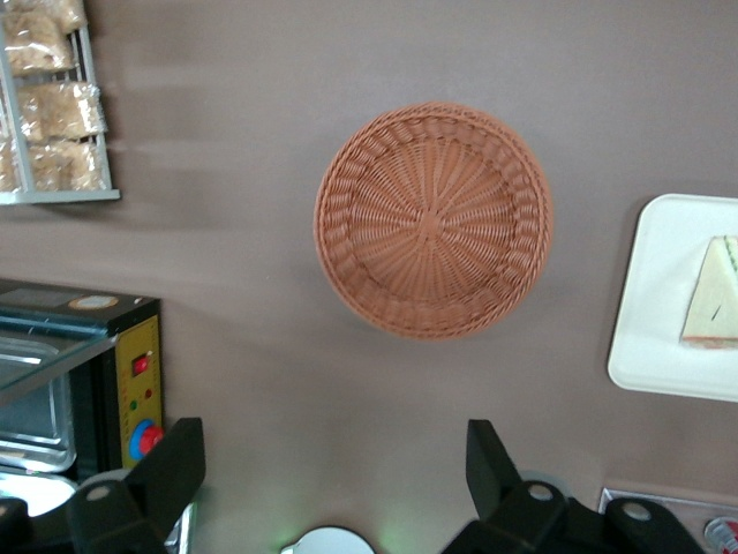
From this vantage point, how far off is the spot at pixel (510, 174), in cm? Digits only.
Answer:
55.1
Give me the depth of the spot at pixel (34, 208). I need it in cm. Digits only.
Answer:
67.7
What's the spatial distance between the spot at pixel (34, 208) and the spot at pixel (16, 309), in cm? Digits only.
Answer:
17.6
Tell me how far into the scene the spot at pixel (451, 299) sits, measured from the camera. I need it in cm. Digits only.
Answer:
60.7
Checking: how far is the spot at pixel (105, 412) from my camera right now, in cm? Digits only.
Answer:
59.3
